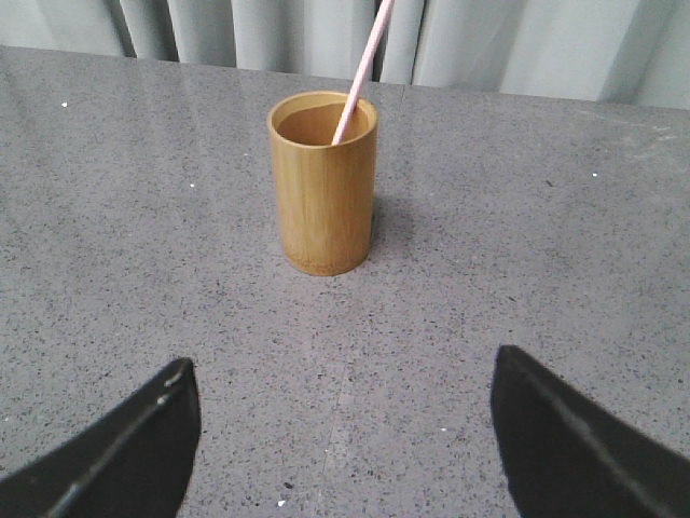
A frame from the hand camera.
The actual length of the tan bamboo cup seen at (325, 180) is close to 14.6 cm.
